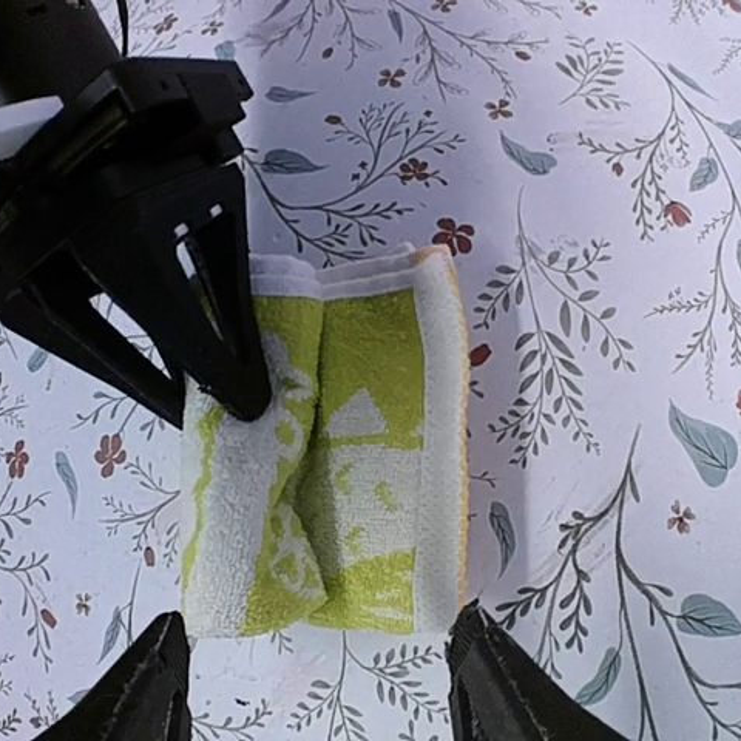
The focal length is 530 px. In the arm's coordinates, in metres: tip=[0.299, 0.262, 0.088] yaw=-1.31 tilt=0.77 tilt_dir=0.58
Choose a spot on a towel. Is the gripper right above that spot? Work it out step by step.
Towel: at (326, 517)
Spot straight below the gripper: (377, 591)
Error right in the image ≈ -0.016 m
Error up in the image ≈ 0.024 m
Image right, in the arm's axes = (cos(yaw), sin(yaw)) = (cos(-1.31), sin(-1.31)) = (0.258, -0.966)
Image up, in the arm's axes = (-sin(yaw), cos(yaw)) = (0.966, 0.258)
Move = error right × image right + error up × image up = -0.016 × (0.258, -0.966) + 0.024 × (0.966, 0.258) = (0.019, 0.022) m
Goal = tip + move = (0.299, 0.262) + (0.019, 0.022) = (0.318, 0.284) m
Length of the move = √(0.019² + 0.022²) = 0.029 m
Lined up (within 0.02 m)? 0.029 ≥ 0.02, so no
